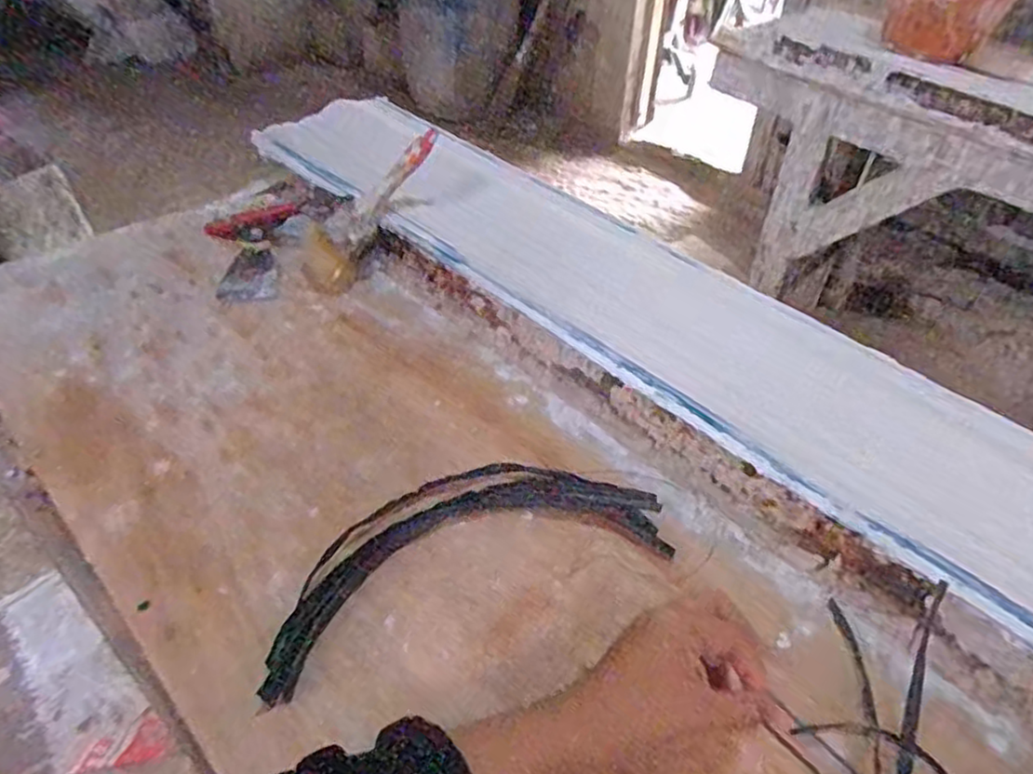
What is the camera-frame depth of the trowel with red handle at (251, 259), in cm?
77.2
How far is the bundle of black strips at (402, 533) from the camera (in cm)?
50.9
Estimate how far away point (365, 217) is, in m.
0.730
